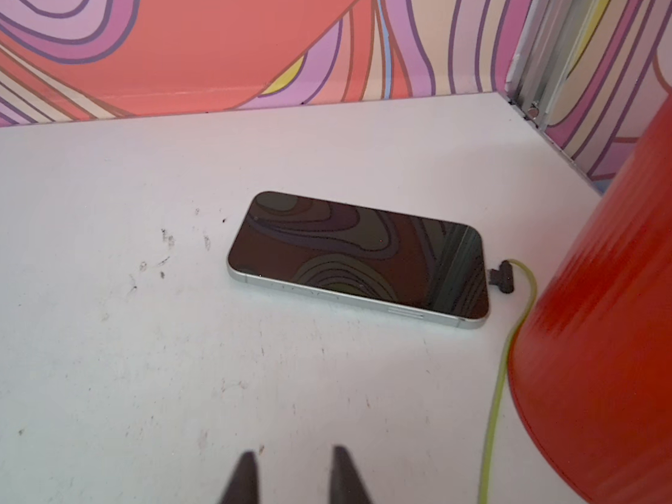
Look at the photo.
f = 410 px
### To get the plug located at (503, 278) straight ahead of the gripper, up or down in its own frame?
To aim directly at the plug located at (503, 278), the end effector must shift, in its own frame, down.

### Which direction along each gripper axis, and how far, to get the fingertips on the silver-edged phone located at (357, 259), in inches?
Go 1.3 inches to the right, 1.2 inches down and 5.8 inches forward.

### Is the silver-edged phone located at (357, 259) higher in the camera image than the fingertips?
Yes.

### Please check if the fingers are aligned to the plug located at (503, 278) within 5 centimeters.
No

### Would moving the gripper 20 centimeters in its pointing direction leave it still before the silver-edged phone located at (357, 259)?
No

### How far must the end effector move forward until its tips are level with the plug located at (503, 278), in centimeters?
13.8 centimeters ahead.

